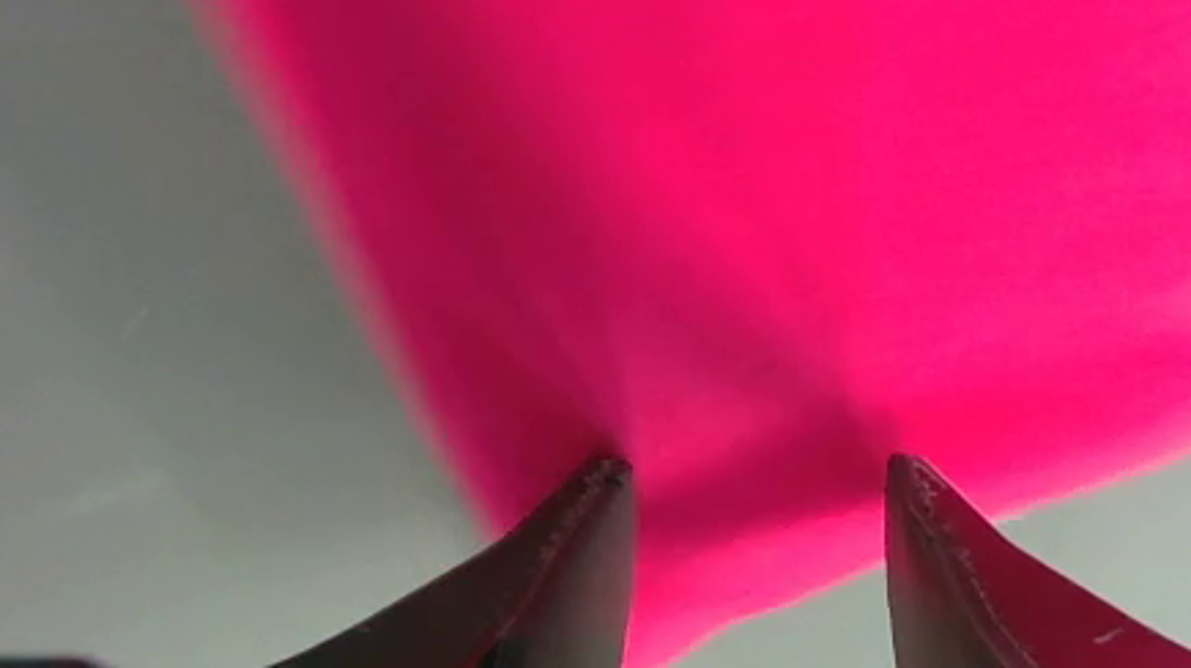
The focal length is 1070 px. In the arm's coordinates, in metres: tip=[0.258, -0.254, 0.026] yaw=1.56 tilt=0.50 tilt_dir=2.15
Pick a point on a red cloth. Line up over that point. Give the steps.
Red cloth: pixel (1017, 86)
Going straight down, the gripper lands at: (742, 466)
Offset right in the picture ~ 0.034 m
Offset up in the picture ~ 0.053 m
Picture right, in the arm's axes = (cos(yaw), sin(yaw)) = (cos(1.56), sin(1.56)) = (0.011, 1.000)
Picture up, in the arm's axes = (-sin(yaw), cos(yaw)) = (-1.000, 0.011)
Move = offset right * picture right + offset up * picture up = 0.034 * (0.011, 1.000) + 0.053 * (-1.000, 0.011) = (-0.053, 0.035) m
Goal = tip + move = (0.258, -0.254) + (-0.053, 0.035) = (0.205, -0.219) m
Length of the move = sqrt((-0.053)**2 + 0.035**2) = 0.064 m
Lined up to begin with (within 0.02 m)? 0.064 >= 0.02, so no
